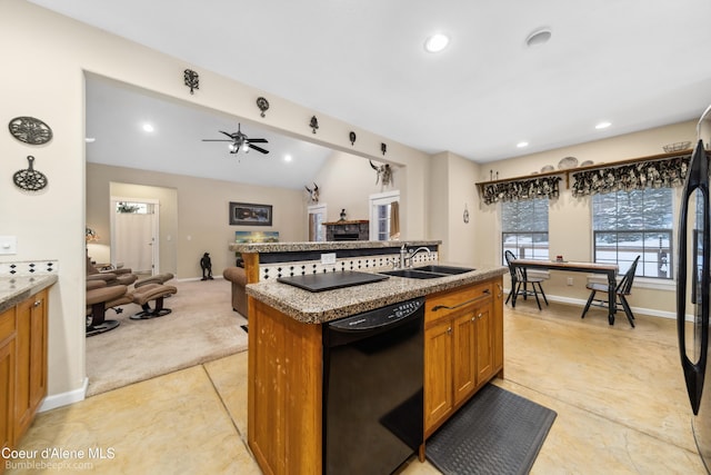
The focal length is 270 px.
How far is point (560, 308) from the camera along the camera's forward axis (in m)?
4.30

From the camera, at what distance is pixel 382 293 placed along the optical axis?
1.29 m

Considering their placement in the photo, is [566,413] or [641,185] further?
[641,185]

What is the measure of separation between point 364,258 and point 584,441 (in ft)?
5.79

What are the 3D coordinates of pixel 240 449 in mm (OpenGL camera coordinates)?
(-668, -1233, -1552)

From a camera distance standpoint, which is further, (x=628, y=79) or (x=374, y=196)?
(x=374, y=196)

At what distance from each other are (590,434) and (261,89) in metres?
3.95

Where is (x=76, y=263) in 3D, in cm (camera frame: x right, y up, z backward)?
(-202, -18, -193)

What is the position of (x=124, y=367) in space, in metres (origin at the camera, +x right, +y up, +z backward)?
(-2.06, -1.16, -2.39)

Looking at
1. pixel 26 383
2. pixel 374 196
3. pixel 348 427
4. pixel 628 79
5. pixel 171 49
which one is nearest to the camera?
pixel 348 427

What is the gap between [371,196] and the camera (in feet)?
20.9

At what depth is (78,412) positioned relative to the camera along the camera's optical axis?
6.02 feet

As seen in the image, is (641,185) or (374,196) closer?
(641,185)

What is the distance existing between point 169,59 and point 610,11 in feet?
11.3

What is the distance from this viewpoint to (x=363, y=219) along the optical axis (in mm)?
6602

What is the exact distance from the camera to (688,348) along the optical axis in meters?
2.69

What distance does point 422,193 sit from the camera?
5020 mm

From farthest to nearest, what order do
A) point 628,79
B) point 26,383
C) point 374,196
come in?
point 374,196 → point 628,79 → point 26,383

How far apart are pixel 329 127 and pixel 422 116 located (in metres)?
1.24

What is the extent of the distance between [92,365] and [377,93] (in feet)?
12.7

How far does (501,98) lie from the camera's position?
3090 mm

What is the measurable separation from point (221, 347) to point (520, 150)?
18.3 feet

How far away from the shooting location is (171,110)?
5.06m
